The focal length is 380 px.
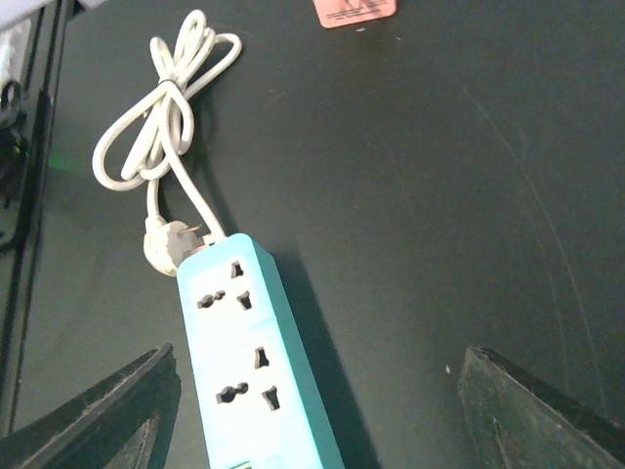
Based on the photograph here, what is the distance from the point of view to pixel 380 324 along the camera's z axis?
197 millimetres

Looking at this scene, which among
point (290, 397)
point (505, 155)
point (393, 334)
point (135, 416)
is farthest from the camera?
point (505, 155)

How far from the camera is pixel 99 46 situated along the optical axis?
0.431 m

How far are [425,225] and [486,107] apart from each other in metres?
0.086

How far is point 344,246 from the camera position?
222 mm

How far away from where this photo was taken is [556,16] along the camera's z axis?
243 mm

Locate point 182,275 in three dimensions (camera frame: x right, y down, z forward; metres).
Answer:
(-0.071, 0.022, 0.213)

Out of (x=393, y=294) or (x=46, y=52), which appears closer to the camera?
(x=393, y=294)

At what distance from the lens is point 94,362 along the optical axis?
0.244m

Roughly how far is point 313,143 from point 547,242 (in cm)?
15.3

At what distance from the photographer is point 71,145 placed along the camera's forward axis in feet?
1.186

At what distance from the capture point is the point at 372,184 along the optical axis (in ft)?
0.769

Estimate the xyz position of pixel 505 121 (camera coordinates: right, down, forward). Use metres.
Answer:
(0.116, -0.067, 0.223)

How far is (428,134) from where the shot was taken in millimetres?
237

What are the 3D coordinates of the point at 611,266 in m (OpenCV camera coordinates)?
(0.140, 0.014, 0.174)

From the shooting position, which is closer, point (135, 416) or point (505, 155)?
point (135, 416)

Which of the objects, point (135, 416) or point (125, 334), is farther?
point (125, 334)

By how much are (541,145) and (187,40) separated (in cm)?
28.1

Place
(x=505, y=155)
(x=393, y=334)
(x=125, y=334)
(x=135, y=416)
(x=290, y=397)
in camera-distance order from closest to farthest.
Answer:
(x=135, y=416), (x=290, y=397), (x=393, y=334), (x=505, y=155), (x=125, y=334)

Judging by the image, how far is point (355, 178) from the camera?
0.787ft

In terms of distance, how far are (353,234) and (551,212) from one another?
0.103 m

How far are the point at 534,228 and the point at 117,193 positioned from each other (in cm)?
29.5

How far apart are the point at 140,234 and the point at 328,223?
0.144 metres
